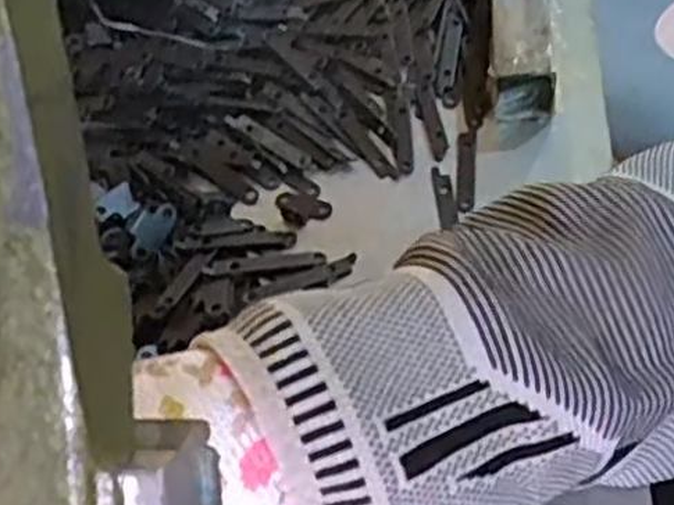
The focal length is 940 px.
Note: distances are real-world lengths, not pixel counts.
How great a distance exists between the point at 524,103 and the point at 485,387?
232 millimetres

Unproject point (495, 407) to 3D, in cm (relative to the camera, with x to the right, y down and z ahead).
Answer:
(4.6, 4.4, 26.4)

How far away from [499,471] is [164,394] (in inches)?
3.80

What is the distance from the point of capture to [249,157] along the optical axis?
47.0 centimetres

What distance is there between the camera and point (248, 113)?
1.604 feet

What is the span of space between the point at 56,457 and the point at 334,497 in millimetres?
121

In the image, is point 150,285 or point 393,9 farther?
point 393,9

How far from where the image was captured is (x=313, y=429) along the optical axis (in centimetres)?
23.9

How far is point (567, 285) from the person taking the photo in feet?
0.949

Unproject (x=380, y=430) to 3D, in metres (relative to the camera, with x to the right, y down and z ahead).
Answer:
(0.012, 0.047, 0.243)

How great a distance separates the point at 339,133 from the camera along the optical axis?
1.560 ft

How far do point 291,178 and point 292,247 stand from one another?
4.4 centimetres

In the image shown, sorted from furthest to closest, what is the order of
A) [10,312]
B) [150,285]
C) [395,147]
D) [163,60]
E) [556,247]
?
1. [163,60]
2. [395,147]
3. [150,285]
4. [556,247]
5. [10,312]

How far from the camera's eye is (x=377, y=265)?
1.381 ft

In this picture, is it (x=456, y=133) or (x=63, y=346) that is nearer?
(x=63, y=346)

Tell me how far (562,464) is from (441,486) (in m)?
0.045

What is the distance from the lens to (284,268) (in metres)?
0.425

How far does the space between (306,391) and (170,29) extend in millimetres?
341

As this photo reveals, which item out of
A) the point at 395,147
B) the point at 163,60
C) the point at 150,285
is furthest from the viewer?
the point at 163,60

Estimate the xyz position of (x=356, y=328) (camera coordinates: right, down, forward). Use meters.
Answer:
(0.006, 0.021, 0.257)

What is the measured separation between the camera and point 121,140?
1.578 ft

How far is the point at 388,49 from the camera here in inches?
20.14

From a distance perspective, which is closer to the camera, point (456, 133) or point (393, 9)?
point (456, 133)
